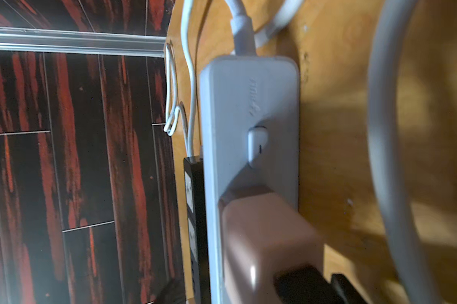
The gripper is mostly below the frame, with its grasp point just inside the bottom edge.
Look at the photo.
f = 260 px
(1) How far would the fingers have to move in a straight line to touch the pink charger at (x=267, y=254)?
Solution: 30 mm
